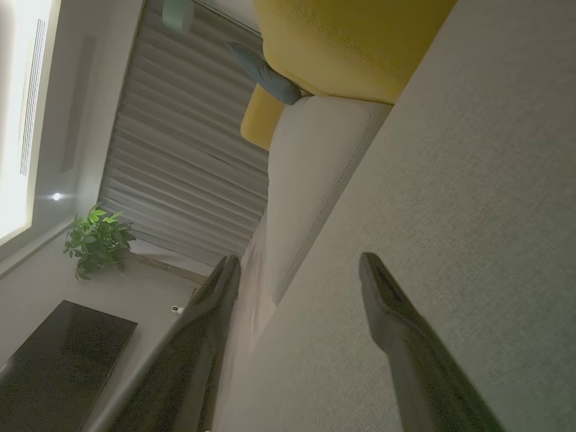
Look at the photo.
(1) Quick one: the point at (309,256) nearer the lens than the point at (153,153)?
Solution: yes
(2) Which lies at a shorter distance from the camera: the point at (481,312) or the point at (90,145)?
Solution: the point at (481,312)
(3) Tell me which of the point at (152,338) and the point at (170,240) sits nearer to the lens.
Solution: the point at (152,338)
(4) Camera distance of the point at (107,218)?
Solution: around 3.47 metres
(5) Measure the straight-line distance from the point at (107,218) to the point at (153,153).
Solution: around 0.98 metres
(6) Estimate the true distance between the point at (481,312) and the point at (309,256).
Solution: around 0.31 metres
